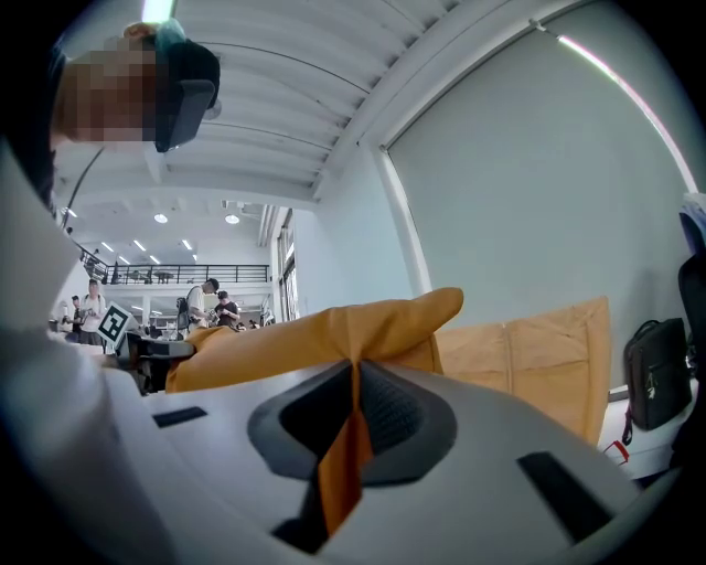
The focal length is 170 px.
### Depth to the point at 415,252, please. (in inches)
42.3

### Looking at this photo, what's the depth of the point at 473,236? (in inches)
31.7

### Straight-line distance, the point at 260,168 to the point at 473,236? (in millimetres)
2237

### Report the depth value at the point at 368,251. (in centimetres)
129.7

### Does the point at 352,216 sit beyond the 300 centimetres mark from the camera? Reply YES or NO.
NO.

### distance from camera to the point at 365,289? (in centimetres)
133.7

